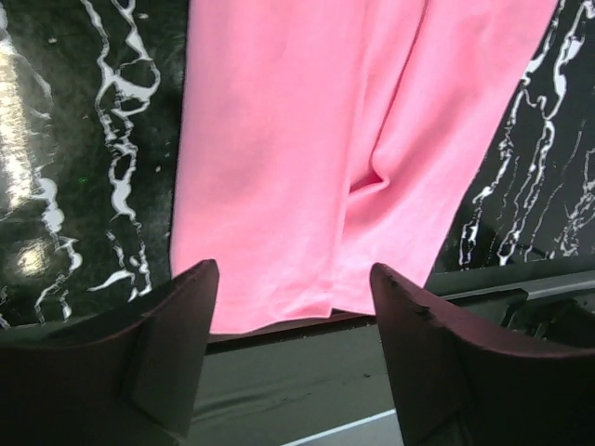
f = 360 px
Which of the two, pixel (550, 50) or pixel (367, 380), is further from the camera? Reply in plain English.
Pixel (367, 380), by depth.
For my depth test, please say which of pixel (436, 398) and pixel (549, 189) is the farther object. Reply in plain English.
Pixel (549, 189) is more distant.
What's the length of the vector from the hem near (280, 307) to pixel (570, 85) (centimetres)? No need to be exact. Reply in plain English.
31 centimeters
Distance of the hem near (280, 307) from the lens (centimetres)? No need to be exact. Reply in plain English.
Its depth is about 24 centimeters.
